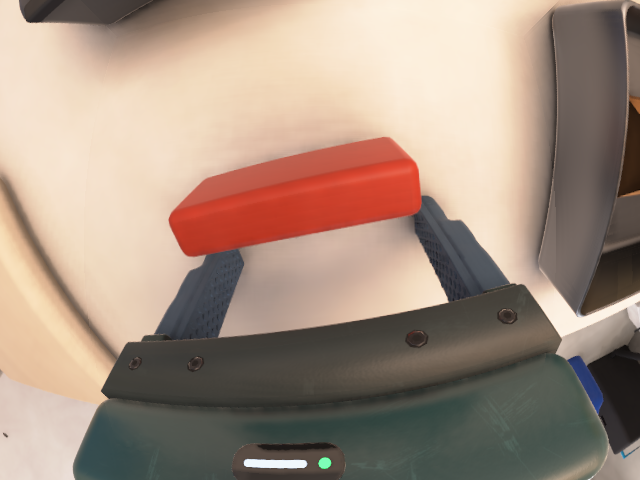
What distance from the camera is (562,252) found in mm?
129

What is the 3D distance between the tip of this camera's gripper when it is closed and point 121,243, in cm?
12.5

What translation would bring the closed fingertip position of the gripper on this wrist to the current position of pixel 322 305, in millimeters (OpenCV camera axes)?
(0, 43, 25)

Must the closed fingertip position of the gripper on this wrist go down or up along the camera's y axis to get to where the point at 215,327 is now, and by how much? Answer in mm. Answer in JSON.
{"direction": "down", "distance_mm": 40}

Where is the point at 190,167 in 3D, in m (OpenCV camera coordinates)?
(-0.063, -0.035, 0.135)

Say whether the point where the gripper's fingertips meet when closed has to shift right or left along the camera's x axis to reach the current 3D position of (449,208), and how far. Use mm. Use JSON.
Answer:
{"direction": "right", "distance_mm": 65}

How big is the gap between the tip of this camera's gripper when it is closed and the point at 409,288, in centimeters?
6.3

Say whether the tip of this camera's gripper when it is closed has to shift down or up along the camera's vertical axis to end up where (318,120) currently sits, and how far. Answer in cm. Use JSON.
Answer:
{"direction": "up", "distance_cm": 4.8}

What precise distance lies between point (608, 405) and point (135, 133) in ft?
10.736

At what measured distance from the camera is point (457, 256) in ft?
0.314

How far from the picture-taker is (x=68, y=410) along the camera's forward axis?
141.5 cm

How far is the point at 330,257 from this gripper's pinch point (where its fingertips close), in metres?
0.016

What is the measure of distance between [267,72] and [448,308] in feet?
0.369

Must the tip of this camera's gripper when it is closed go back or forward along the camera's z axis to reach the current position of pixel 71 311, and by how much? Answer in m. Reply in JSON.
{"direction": "forward", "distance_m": 0.028}

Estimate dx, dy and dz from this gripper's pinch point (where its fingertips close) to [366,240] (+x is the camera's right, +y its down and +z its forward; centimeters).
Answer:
(2.2, 0.4, 0.2)

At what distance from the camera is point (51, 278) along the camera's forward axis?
16.7 cm

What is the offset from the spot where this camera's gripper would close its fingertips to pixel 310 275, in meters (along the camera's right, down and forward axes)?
(-0.007, 0.024, 0.014)

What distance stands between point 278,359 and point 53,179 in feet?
0.616

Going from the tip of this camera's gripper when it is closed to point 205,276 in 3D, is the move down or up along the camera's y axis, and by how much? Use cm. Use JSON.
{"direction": "down", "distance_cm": 2.0}

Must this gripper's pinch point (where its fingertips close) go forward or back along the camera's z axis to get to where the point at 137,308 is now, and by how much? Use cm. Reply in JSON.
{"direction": "forward", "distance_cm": 3.4}
